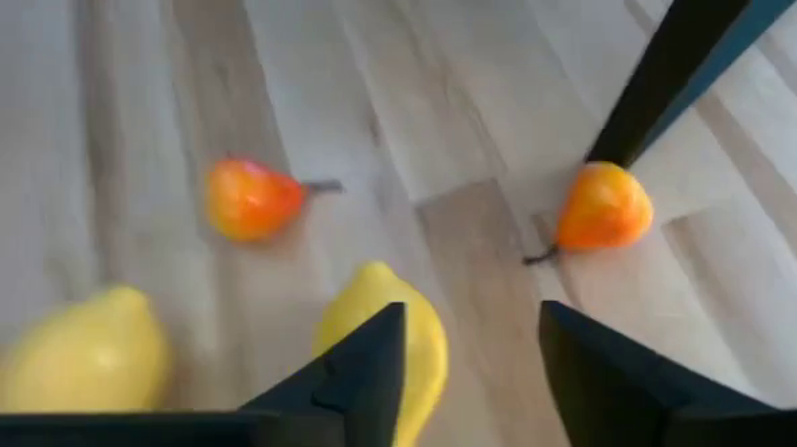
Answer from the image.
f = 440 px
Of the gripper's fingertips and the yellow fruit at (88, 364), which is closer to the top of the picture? the gripper's fingertips
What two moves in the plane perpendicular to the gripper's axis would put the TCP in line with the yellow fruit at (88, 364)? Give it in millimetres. left 118, down 25
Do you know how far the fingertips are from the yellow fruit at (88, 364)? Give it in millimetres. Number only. 121
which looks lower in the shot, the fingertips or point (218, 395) point (218, 395)
